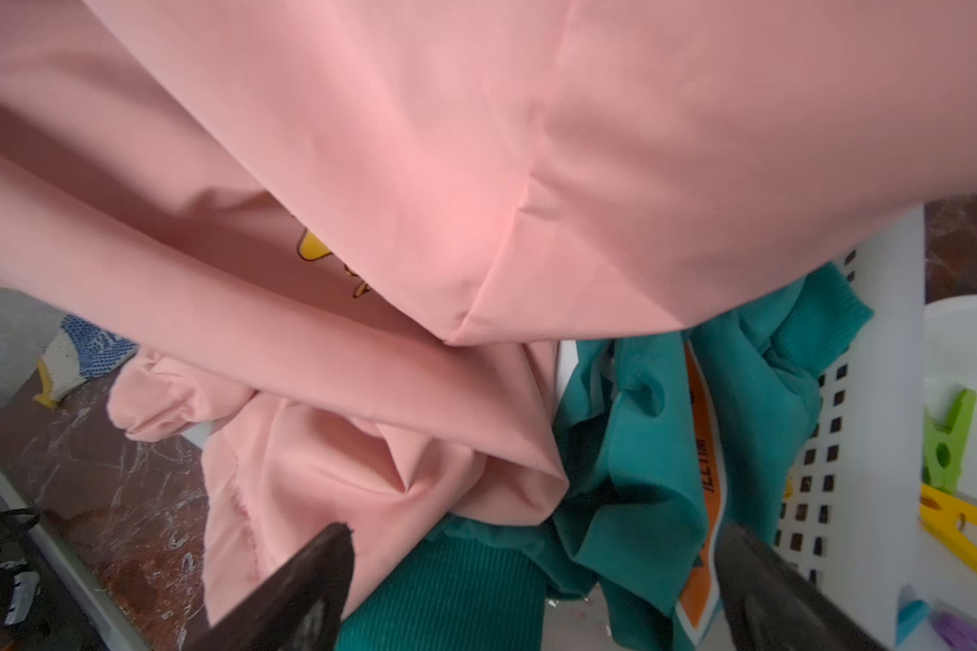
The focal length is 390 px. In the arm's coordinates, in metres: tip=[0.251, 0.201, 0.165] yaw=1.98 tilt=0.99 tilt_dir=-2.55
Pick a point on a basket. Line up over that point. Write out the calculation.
Basket: pixel (877, 341)
Where the gripper would land: (567, 542)
Offset right in the image ≈ 0.118 m
Offset up in the image ≈ 0.062 m
Image right, in the arm's axes = (cos(yaw), sin(yaw)) = (cos(1.98), sin(1.98)) = (-0.398, 0.917)
Image up, in the arm's axes = (-sin(yaw), cos(yaw)) = (-0.917, -0.398)
Move = offset right × image right + offset up × image up = 0.118 × (-0.398, 0.917) + 0.062 × (-0.917, -0.398) = (-0.104, 0.084) m
New position = tip + move = (0.251, 0.201) + (-0.104, 0.084) = (0.147, 0.285) m
Length of the move = √((-0.104)² + 0.084²) = 0.134 m
Already lined up (within 0.02 m)? 0.134 ≥ 0.02, so no
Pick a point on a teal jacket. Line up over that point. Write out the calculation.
Teal jacket: pixel (643, 449)
Where the gripper would land: (567, 542)
Offset right in the image ≈ 0.028 m
Offset up in the image ≈ 0.023 m
Image right, in the arm's axes = (cos(yaw), sin(yaw)) = (cos(1.98), sin(1.98)) = (-0.398, 0.917)
Image up, in the arm's axes = (-sin(yaw), cos(yaw)) = (-0.917, -0.398)
Move = offset right × image right + offset up × image up = 0.028 × (-0.398, 0.917) + 0.023 × (-0.917, -0.398) = (-0.032, 0.017) m
New position = tip + move = (0.251, 0.201) + (-0.032, 0.017) = (0.219, 0.218) m
Length of the move = √((-0.032)² + 0.017²) = 0.036 m
Already lined up (within 0.02 m)? 0.036 ≥ 0.02, so no
